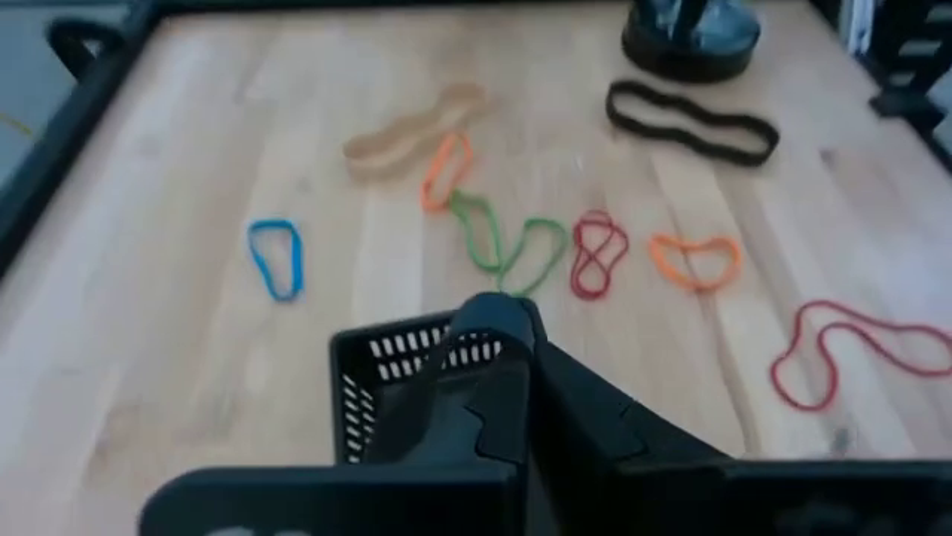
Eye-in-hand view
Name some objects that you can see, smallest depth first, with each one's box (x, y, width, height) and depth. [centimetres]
black plastic basket: [330, 311, 177, 154]; 26.7 cm
red rubber band: [570, 210, 59, 91]; 33.5 cm
orange rubber band: [649, 234, 92, 58]; 34.0 cm
green rubber band: [448, 189, 55, 83]; 36.2 cm
orange rubber band: [419, 133, 54, 80]; 36.4 cm
tan rubber band: [342, 83, 146, 96]; 39.8 cm
black round base: [622, 0, 138, 83]; 42.6 cm

